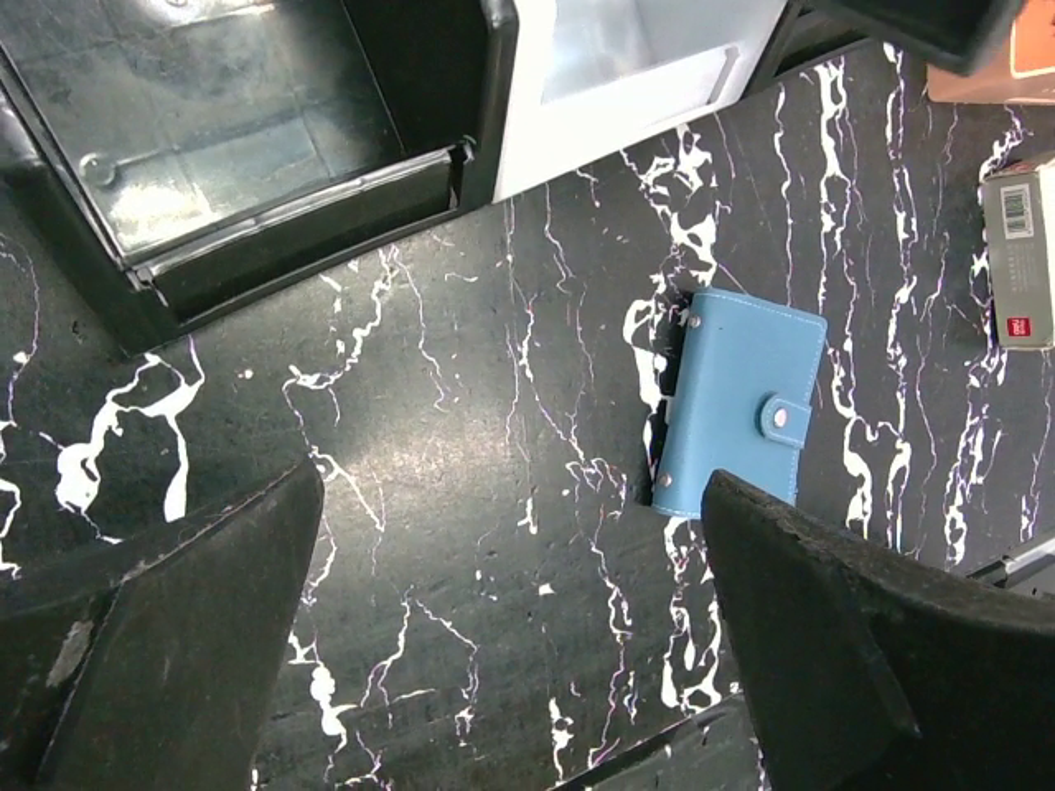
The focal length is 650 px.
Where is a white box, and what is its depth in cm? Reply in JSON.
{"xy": [1022, 254], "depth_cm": 39.6}
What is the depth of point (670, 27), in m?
0.26
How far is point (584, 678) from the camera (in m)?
0.29
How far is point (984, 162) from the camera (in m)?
0.40
